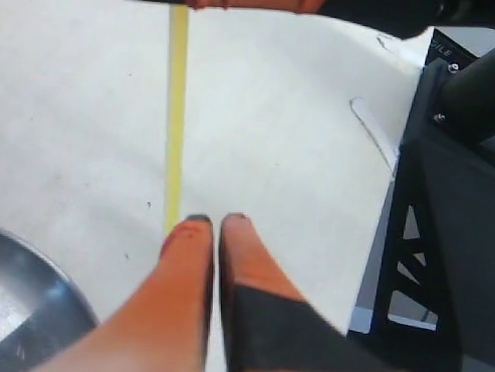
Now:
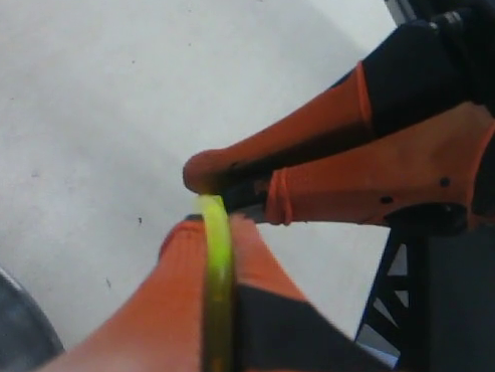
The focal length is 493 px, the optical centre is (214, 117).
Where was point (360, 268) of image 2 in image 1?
[361, 229]
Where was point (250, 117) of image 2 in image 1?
[241, 108]
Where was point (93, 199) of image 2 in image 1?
[107, 190]
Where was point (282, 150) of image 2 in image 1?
moved
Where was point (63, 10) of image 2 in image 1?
[68, 42]
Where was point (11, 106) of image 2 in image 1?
[33, 123]
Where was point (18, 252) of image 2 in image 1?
[49, 237]
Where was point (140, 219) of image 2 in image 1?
[149, 203]
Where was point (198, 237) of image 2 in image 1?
on the gripper
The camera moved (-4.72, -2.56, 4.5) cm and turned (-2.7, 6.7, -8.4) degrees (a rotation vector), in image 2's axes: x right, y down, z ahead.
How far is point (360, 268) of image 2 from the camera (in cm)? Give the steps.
Match in image 1: (361, 229)
Lens distortion: small
Without the rotation = (361, 229) rotated by (2.7, -6.7, 8.4) degrees = (284, 218)
Disparity in x = 284 - 360 = -76 px
Pixels from centre = 284 - 214 = 70 px
Depth = (focal length · move right - pixels from centre · move ahead) / disparity = (493 · (-4.72) - 70 · 4.5) / (-76) = (-2326.96 - 315) / (-76) = -2641.96 / (-76) = 34.8 cm
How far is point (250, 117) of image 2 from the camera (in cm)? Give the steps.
Match in image 1: (241, 108)
Lens distortion: small
Without the rotation = (241, 108) rotated by (2.7, -6.7, 8.4) degrees = (186, 85)
Disparity in x = 186 - 250 = -64 px
Pixels from centre = 186 - 214 = -28 px
Depth = (focal length · move right - pixels from centre · move ahead) / disparity = (493 · (-4.72) - (-28) · 4.5) / (-64) = (-2326.96 - (-126)) / (-64) = -2200.96 / (-64) = 34.4 cm
